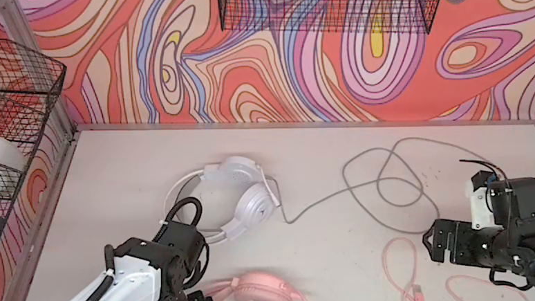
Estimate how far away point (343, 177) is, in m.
1.134
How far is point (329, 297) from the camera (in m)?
0.946
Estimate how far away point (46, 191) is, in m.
1.165
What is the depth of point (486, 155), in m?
1.185
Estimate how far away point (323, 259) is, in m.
1.005
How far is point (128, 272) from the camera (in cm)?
58.5
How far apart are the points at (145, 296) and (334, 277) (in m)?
0.469
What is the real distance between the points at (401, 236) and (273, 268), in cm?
27.6
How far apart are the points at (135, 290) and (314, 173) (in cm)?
63.4
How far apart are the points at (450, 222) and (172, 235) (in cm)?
42.3
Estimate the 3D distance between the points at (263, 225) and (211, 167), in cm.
17.0
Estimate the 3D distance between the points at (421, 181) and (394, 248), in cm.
19.3
